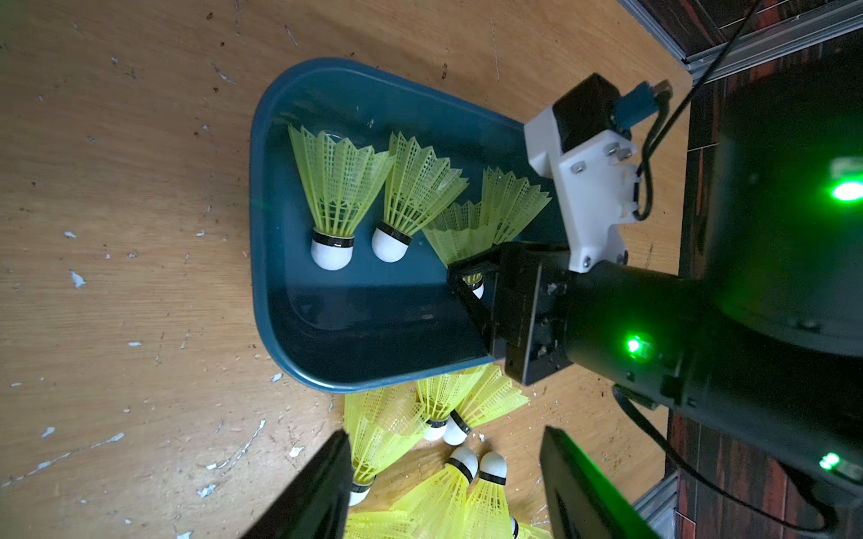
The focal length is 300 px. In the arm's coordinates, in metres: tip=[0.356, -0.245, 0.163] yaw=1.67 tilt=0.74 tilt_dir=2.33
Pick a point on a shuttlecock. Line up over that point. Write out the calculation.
Shuttlecock: at (343, 173)
Going straight down, the gripper lands at: (315, 339)
Offset right in the image ≈ 0.004 m
Offset up in the image ≈ 0.101 m
Image right, in the arm's axes = (cos(yaw), sin(yaw)) = (cos(1.67), sin(1.67)) = (-0.099, 0.995)
Image up, in the arm's axes = (-sin(yaw), cos(yaw)) = (-0.995, -0.099)
Move = offset right × image right + offset up × image up = 0.004 × (-0.099, 0.995) + 0.101 × (-0.995, -0.099) = (-0.101, -0.006) m
Goal = tip + move = (0.356, -0.245) + (-0.101, -0.006) = (0.255, -0.251) m
Length of the move = √((-0.101)² + (-0.006)²) = 0.101 m
Lined up before moving (within 0.02 m)? 0.101 ≥ 0.02, so no
